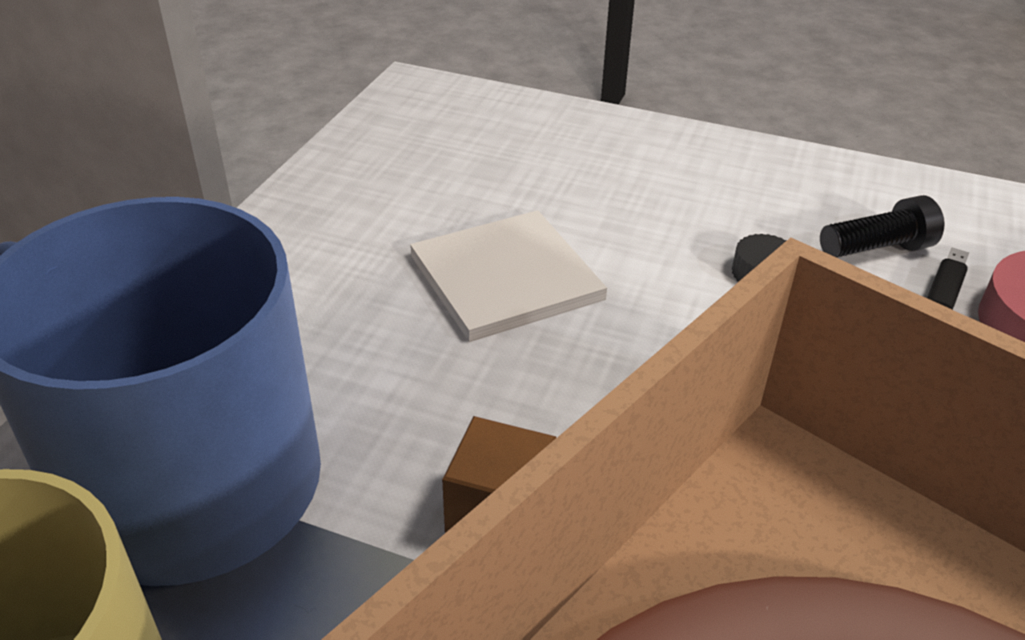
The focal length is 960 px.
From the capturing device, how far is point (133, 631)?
9.11 inches

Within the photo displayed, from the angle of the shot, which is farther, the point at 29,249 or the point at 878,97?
the point at 878,97

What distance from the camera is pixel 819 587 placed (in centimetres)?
29.3

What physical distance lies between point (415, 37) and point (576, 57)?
0.405 metres

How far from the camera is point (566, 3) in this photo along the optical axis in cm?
254.3

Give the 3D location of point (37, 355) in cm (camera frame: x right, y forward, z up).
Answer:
(-15.5, 31.4, -1.2)

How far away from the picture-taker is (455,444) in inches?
14.11

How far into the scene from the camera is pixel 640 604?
30.5 cm

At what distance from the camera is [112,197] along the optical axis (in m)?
1.441

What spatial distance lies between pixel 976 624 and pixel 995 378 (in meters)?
0.074

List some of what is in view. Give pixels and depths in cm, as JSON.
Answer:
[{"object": "bolt", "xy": [888, 229], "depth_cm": 43.9}, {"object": "tile", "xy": [506, 274], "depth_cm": 42.5}]

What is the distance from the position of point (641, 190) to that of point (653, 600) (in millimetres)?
242

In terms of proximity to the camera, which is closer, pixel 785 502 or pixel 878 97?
pixel 785 502

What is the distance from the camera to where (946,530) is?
1.077 feet

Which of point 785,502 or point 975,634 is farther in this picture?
point 785,502

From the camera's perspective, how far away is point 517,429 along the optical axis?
0.324 meters

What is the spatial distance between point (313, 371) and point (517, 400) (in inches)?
3.27

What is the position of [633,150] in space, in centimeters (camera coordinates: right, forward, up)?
(6.5, 52.1, 9.1)
